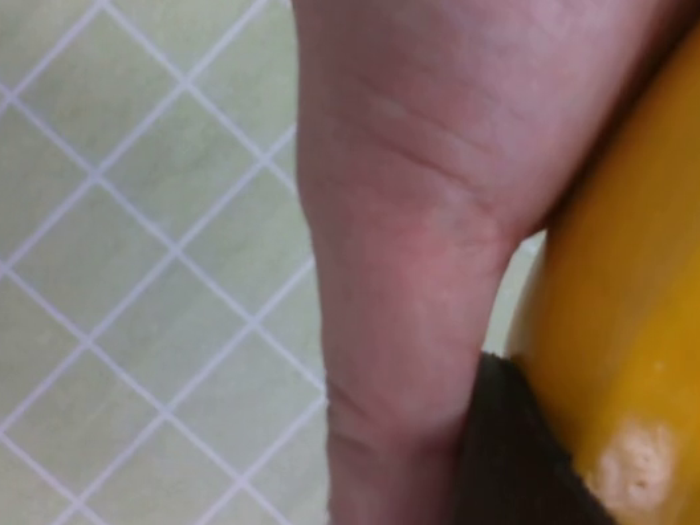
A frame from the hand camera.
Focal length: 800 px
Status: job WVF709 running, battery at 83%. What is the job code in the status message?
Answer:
WVF709
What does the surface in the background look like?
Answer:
It is a pale greenish surface with white crisscrossing diagonal lines.
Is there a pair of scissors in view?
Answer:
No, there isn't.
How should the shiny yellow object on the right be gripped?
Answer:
Gently but securely, since it looks smooth.
How far away does the point at (656, 309) sit from the point where this was shot? Give it in mm.
Answer:
~86 millimetres
how much deeper in the frame is pixel (224, 122) than pixel (333, 40)
Give it in mm.
Answer:
~227 millimetres
